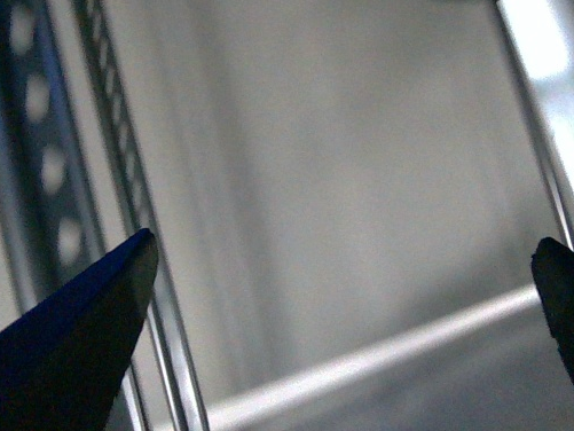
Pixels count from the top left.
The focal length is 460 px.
Q1. Euclidean distance, fingertips → the rail at (23, 110)? [cm] A rough figure will do.
A1. 28

